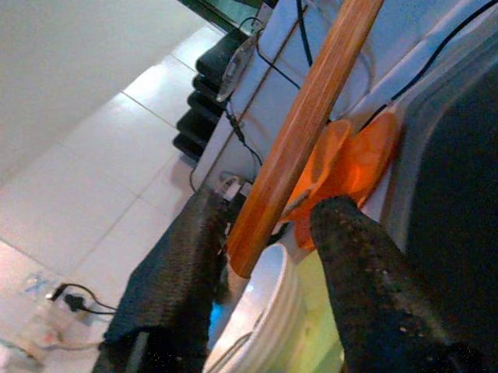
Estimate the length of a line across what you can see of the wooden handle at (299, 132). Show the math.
Actual span ≈ 1.2 cm
Opposite edges: (283, 125), (316, 141)
Span in pixels = √((316 − 283)² + (141 − 125)²) = 37 px
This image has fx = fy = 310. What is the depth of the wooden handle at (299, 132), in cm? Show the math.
Depth = focal length × actual span ÷ span in pixels = 310 × 1.2 ÷ 37 = 10.1 cm
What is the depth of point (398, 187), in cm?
32.3
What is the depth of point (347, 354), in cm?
6.7
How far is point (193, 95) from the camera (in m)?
0.77
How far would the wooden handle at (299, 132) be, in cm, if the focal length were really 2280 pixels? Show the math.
Depth = focal length × actual span ÷ span in pixels = 2280 × 1.2 ÷ 37 = 73.9 cm
